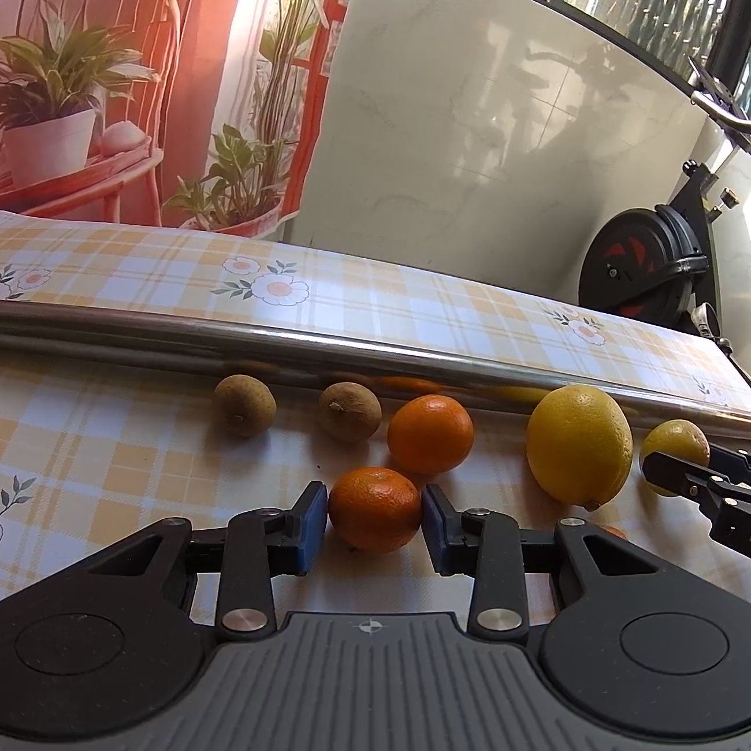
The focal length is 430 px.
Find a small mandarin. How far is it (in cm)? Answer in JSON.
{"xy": [375, 512], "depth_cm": 13.7}
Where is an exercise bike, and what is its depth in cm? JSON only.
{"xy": [645, 272], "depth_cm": 100.0}
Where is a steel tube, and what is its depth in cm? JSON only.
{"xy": [322, 347], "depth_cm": 20.1}
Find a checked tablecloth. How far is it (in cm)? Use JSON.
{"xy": [62, 451], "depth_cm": 15.2}
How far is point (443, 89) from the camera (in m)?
0.980
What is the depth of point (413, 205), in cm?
123.0
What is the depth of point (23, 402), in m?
0.161
